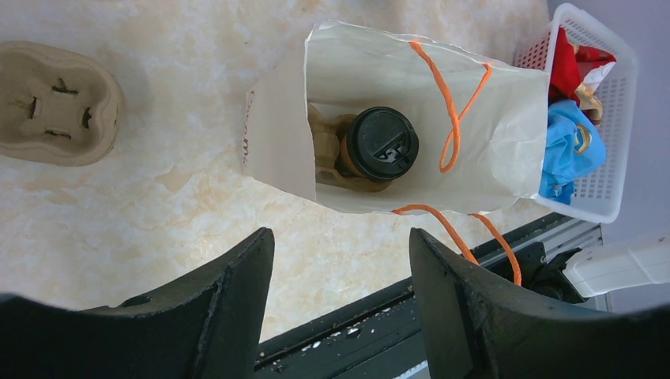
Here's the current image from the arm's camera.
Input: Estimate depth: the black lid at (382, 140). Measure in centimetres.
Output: Estimated at 40 cm.
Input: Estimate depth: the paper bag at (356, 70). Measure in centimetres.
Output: Estimated at 33 cm.
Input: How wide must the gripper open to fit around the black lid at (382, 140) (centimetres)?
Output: Probably around 8 cm.
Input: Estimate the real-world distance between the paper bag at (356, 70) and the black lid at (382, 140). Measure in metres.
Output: About 0.09 m apart.
